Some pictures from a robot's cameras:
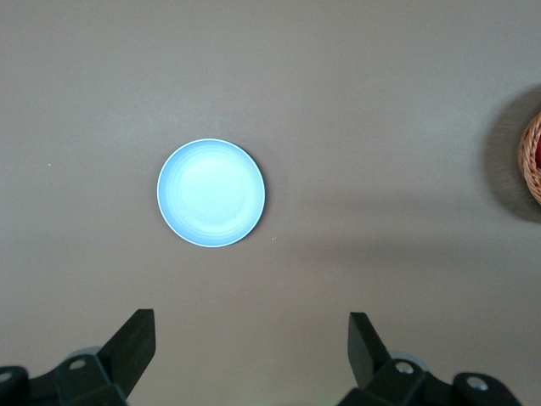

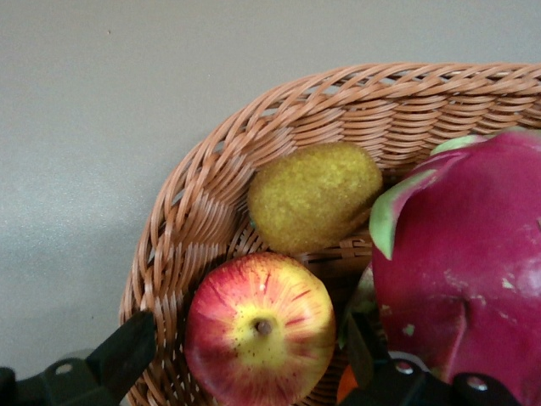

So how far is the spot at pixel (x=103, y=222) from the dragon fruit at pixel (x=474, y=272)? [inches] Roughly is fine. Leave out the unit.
8

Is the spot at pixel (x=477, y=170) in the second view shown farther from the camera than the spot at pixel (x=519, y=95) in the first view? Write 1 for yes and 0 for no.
0

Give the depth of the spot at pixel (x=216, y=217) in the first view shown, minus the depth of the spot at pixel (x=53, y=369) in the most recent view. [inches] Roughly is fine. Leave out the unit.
20

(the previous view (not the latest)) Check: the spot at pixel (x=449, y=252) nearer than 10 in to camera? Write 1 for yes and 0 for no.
0

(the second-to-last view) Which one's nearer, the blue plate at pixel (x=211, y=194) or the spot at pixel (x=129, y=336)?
spot at pixel (x=129, y=336)

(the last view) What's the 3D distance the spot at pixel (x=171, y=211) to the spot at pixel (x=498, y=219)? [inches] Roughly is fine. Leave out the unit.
5

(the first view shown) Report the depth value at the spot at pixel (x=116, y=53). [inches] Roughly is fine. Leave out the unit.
24

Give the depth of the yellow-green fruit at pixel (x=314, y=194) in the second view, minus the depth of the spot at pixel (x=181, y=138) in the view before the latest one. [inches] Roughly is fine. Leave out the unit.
-18

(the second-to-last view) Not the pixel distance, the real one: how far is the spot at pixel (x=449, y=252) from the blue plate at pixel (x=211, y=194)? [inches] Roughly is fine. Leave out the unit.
18

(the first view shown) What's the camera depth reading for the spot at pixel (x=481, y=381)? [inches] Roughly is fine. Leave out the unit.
4

